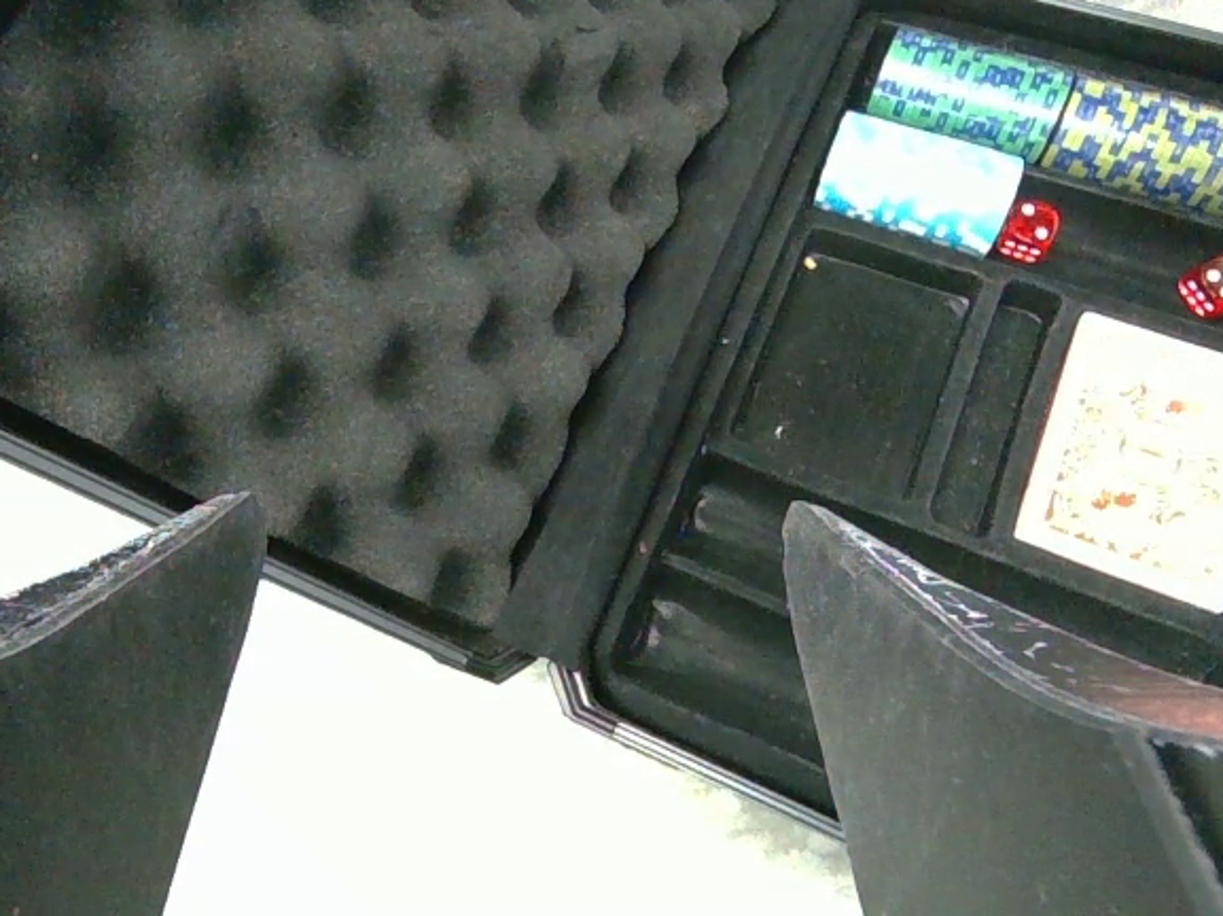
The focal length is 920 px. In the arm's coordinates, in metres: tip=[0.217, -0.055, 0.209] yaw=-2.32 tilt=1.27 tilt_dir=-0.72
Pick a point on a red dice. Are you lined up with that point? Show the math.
Red dice: pixel (1217, 285)
Going straight down, the gripper lands at: (581, 645)
Error right in the image ≈ 0.230 m
Error up in the image ≈ 0.128 m
Image right, in the arm's axes = (cos(yaw), sin(yaw)) = (cos(-2.32), sin(-2.32)) = (-0.681, -0.732)
Image up, in the arm's axes = (-sin(yaw), cos(yaw)) = (0.732, -0.681)
Move = error right × image right + error up × image up = 0.230 × (-0.681, -0.732) + 0.128 × (0.732, -0.681) = (-0.063, -0.256) m
Goal = tip + move = (0.217, -0.055) + (-0.063, -0.256) = (0.154, -0.311) m
Length of the move = √((-0.063)² + (-0.256)²) = 0.264 m
Lined up (within 0.02 m)? 0.264 ≥ 0.02, so no
